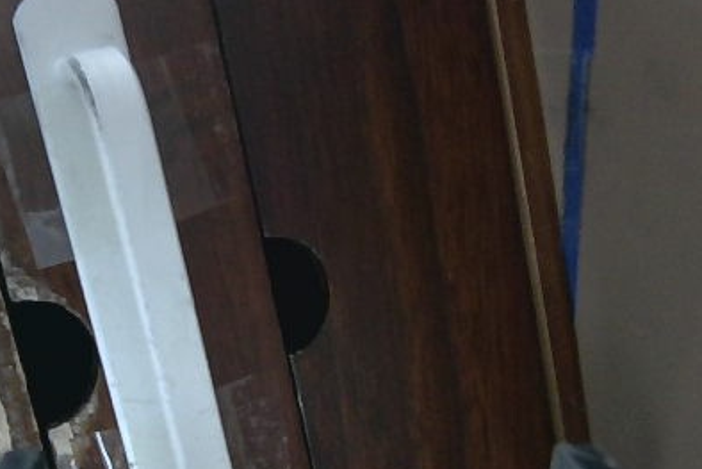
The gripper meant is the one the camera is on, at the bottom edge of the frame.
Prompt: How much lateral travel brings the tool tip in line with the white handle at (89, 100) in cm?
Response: 4.9 centimeters to the left.

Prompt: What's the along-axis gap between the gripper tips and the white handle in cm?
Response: About 6.1 centimeters.

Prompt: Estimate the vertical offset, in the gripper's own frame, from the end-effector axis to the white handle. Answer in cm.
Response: 6.4 centimeters up.

